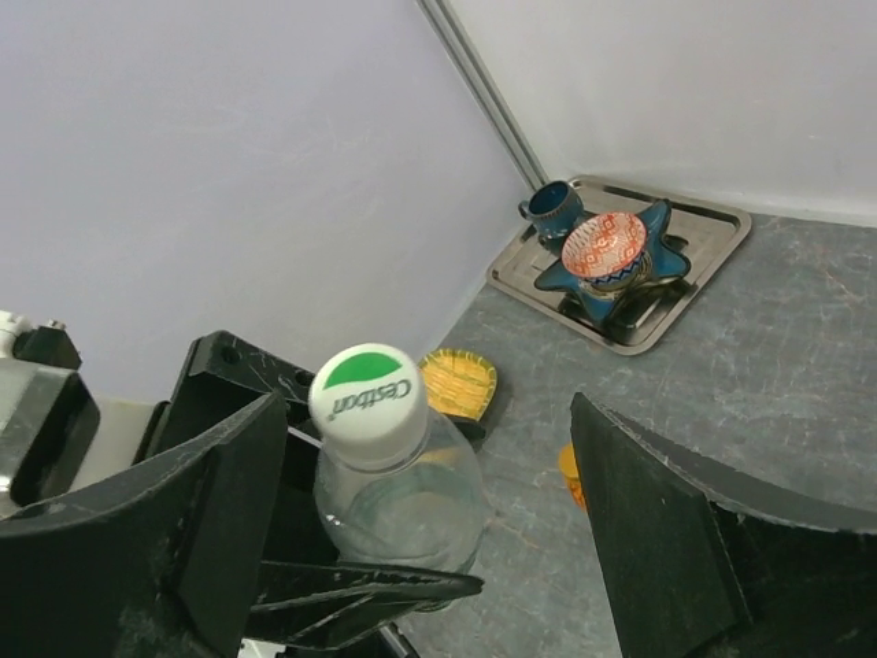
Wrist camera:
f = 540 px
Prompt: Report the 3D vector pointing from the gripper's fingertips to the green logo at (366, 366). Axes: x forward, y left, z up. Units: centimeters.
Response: [0.2, 1.8, 1.0]

